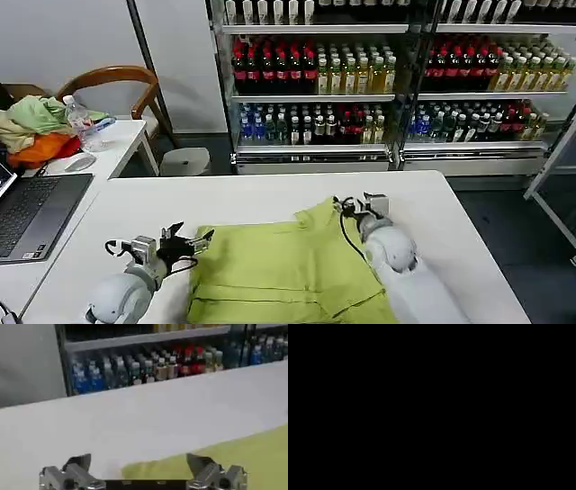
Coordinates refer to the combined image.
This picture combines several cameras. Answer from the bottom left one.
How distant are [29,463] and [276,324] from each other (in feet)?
5.11

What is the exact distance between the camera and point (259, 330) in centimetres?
162.6

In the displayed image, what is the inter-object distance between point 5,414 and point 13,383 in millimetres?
1435

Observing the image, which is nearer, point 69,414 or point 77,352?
point 69,414

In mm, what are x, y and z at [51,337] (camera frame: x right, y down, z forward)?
(-636, -471, 1559)

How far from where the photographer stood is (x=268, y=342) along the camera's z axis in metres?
1.48

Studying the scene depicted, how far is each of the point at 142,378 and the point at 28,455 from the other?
105.5 cm

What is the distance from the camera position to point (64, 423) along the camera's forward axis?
1.179ft

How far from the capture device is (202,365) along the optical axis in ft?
4.47

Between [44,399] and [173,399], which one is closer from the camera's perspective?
[173,399]

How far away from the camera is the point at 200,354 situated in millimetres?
1333

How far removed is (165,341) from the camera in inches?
56.97

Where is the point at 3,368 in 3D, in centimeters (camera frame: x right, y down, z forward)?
(-97.4, -26.8, 155.8)

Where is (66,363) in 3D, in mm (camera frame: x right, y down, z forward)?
(-349, -195, 1029)

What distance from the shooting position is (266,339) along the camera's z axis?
1.55 meters

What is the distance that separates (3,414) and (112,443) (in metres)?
0.22

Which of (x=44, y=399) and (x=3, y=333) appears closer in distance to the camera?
(x=3, y=333)

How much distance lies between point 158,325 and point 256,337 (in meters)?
0.75

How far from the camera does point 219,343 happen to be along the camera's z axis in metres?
1.47

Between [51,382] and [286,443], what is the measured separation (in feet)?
5.44

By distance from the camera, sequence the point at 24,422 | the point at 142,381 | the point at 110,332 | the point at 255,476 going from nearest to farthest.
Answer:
1. the point at 255,476
2. the point at 24,422
3. the point at 110,332
4. the point at 142,381

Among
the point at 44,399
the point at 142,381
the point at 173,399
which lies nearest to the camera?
the point at 173,399

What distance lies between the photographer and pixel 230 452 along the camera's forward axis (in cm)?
29.6
